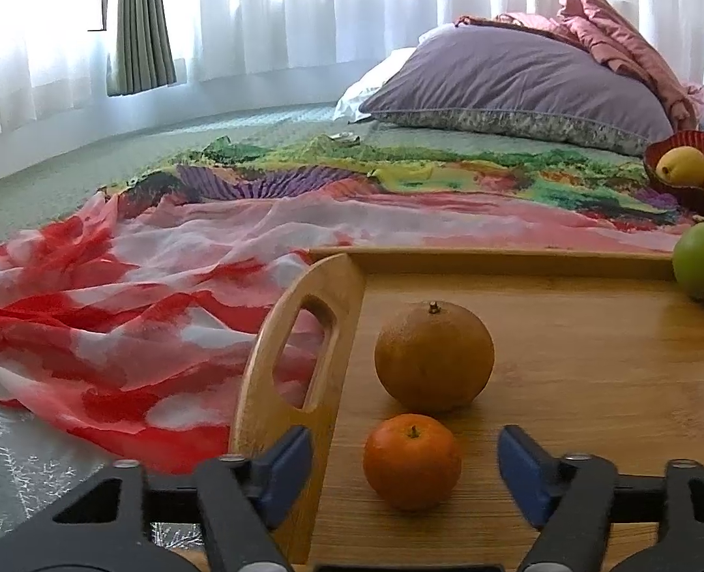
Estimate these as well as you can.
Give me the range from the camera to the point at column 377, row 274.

Roughly 0.334m from the viewpoint.

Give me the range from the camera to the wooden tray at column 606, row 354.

Roughly 0.236m from the viewpoint.

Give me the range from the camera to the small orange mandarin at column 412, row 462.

Roughly 0.155m from the viewpoint.

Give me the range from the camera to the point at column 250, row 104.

Roughly 1.650m from the viewpoint.

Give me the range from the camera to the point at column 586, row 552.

Roughly 0.058m from the viewpoint.

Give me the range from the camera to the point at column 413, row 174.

Roughly 0.562m from the viewpoint.

